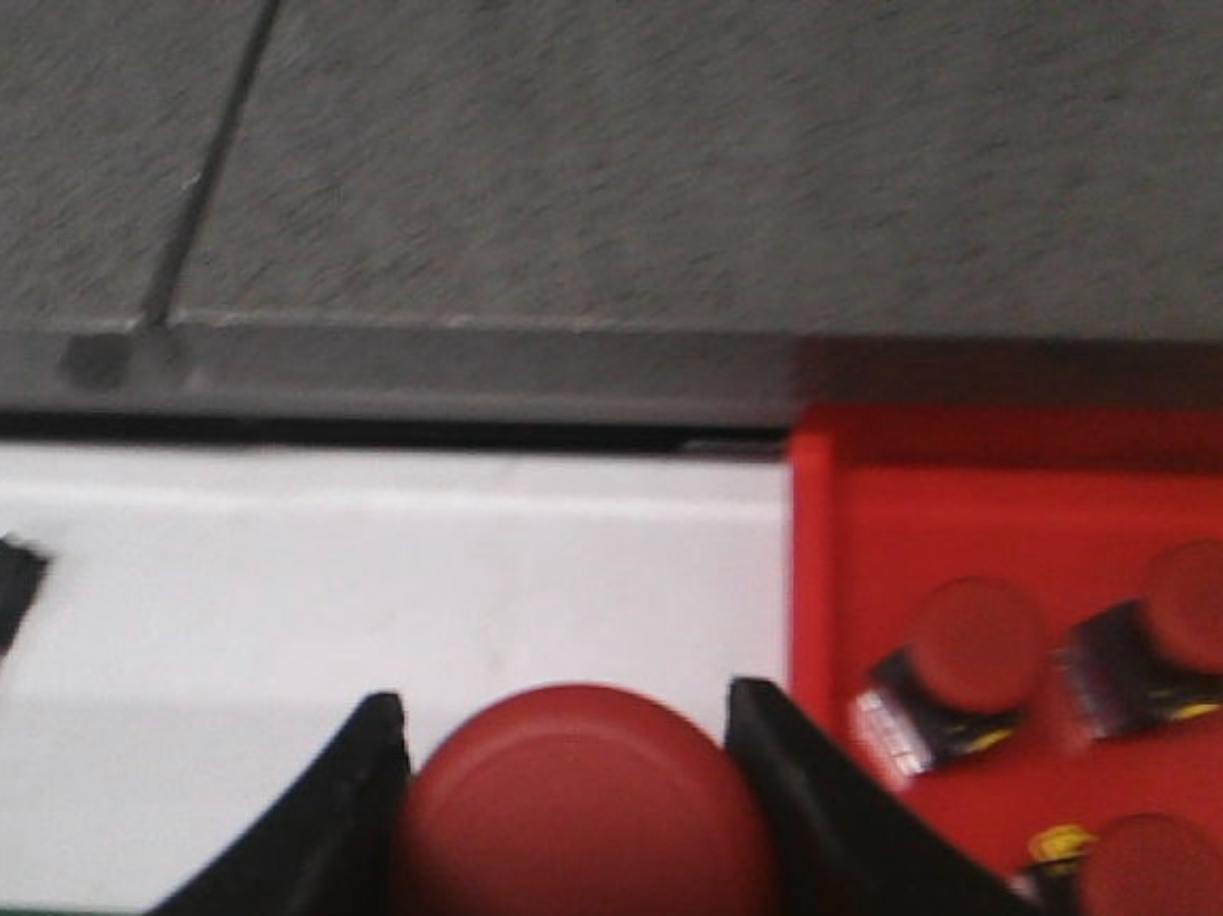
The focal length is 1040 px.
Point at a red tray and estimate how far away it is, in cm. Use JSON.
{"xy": [1056, 502], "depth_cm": 38.1}
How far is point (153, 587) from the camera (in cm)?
40.2
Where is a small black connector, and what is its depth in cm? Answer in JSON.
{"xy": [7, 576], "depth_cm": 39.4}
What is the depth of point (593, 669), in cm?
37.3
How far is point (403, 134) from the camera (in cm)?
37.2
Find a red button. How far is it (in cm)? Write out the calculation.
Position in the image: (587, 872)
Endpoints: (396, 850), (771, 850)
Size in the image = 771 - 396 = 375 px
True size ≈ 3.3 cm
Depth = focal length × true size / size in the image = 1040 × 3.3 / 375 = 9.2 cm
